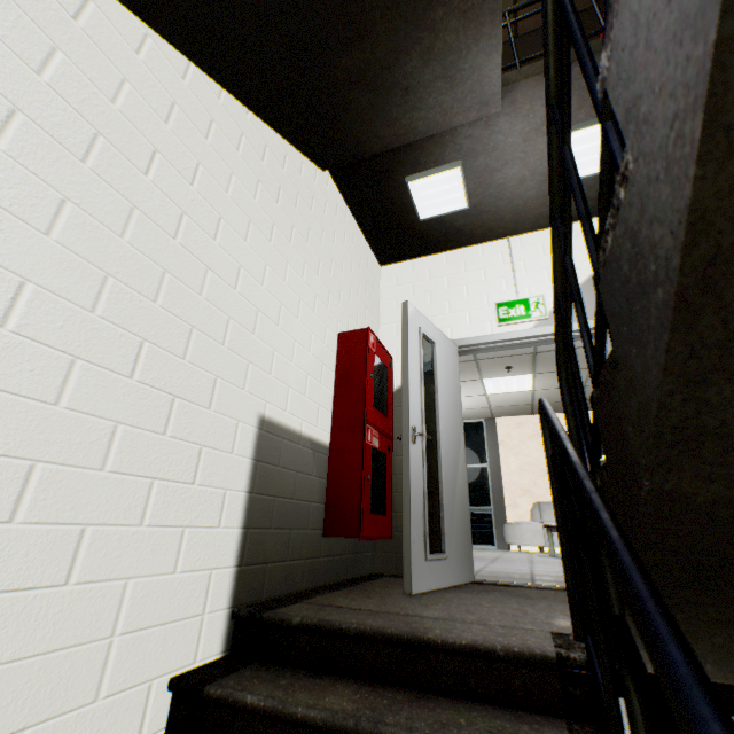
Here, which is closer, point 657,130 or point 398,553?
point 657,130

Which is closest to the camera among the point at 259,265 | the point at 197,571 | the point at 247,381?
the point at 197,571

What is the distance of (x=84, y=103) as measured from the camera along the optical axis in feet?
4.36

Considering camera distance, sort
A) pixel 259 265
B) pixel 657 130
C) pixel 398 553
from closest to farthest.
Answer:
pixel 657 130
pixel 259 265
pixel 398 553

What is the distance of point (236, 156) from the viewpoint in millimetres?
2131

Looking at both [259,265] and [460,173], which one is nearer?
[259,265]

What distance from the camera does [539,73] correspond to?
8.57 ft

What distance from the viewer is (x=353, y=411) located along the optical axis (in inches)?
110

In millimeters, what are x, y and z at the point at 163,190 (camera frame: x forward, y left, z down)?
(1611, 894, -773)

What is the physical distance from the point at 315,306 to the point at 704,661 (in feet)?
8.46

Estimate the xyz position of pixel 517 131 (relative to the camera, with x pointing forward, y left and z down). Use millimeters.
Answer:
(2980, -1225, -1914)

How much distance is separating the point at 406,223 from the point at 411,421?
2318mm

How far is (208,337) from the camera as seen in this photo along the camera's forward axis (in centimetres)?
175

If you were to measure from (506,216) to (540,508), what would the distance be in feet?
24.6

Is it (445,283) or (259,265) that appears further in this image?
(445,283)

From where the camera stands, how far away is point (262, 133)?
241cm

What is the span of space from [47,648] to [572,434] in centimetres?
199

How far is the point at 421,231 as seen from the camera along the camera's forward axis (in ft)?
13.1

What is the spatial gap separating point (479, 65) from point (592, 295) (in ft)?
7.30

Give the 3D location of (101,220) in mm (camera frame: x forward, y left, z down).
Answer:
(1337, 967, -533)

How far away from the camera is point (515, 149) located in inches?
123

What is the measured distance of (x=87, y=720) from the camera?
3.65 feet

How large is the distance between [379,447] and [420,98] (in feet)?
8.20
